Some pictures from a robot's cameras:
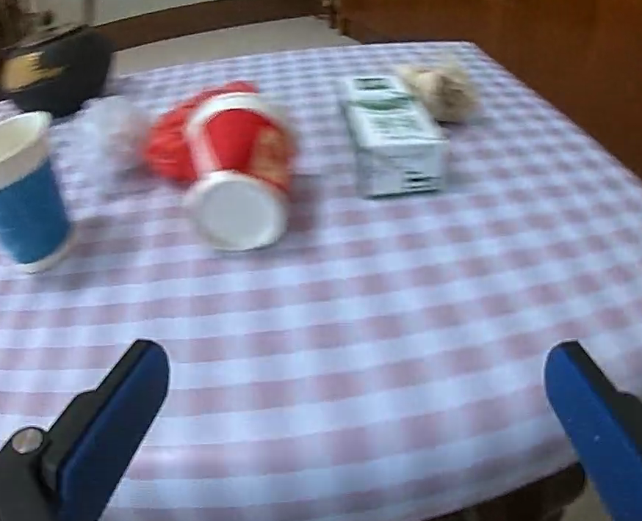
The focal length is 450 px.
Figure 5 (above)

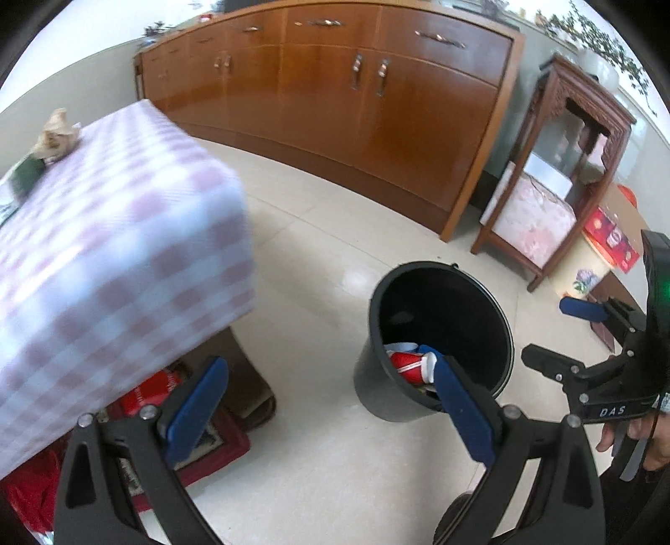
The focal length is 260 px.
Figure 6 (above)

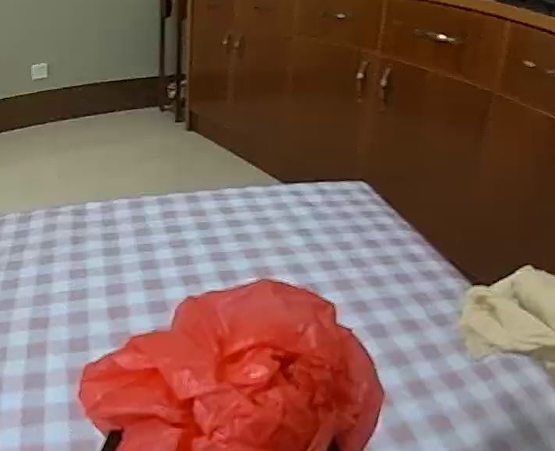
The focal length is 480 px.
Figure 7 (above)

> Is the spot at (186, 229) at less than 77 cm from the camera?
yes
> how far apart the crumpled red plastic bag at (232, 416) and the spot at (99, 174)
I get 177.8 cm.
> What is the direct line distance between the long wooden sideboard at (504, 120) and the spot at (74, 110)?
Around 216.2 cm.
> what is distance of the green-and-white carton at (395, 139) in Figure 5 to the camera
Around 26.4 cm.
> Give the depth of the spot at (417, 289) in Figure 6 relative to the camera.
It's roughly 42.5 cm from the lens.
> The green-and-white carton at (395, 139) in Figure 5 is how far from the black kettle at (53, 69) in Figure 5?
Approximately 37.1 cm.
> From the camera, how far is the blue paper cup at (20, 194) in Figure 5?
I'd say 21.0 cm.
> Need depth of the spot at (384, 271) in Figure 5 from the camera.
Roughly 23.6 cm from the viewpoint.
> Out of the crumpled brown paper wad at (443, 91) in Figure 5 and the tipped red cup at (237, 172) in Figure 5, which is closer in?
The nearer one is the tipped red cup.
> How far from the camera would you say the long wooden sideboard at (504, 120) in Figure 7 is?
Depth: 97.5 cm.
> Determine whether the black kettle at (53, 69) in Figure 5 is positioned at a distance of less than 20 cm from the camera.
no
